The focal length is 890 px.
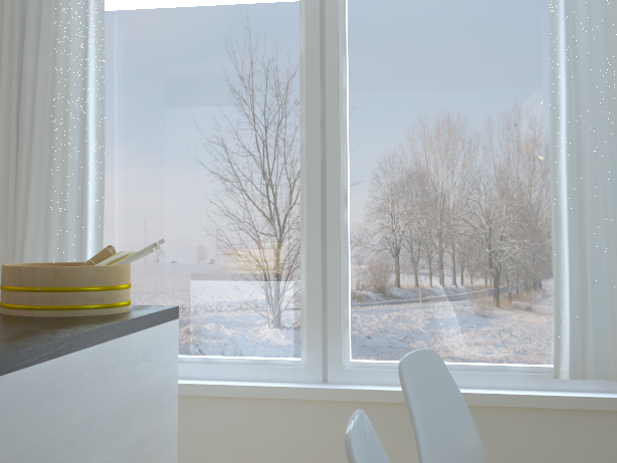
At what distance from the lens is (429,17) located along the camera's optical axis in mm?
3839

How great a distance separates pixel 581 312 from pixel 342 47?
4.85 feet

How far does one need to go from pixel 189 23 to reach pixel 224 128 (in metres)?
0.52

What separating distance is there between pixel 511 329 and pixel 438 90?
3.44 feet

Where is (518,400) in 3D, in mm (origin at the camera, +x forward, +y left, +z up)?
(3651, -825, -660)

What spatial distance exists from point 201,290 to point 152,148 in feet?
2.24

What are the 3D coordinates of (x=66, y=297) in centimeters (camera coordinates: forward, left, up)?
(246, 67, -18)

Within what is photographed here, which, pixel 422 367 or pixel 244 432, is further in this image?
pixel 244 432

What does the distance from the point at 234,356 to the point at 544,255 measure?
139cm

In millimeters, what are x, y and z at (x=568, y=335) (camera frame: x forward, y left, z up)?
(3577, -1008, -400)

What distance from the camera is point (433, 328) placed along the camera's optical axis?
3.84m

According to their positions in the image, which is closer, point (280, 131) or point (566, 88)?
point (566, 88)

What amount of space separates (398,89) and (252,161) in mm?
716

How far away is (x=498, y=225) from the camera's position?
380 centimetres

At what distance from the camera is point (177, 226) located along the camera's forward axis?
4004 mm

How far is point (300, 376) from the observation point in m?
3.89

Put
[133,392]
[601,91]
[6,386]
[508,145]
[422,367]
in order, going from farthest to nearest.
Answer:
[508,145] > [601,91] > [133,392] > [422,367] > [6,386]

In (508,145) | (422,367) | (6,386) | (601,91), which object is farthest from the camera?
(508,145)

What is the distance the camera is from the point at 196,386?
384cm

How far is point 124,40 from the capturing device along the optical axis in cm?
404

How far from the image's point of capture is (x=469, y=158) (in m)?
3.82

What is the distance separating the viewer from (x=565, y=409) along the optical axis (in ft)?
12.0

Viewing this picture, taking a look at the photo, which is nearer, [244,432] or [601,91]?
[601,91]
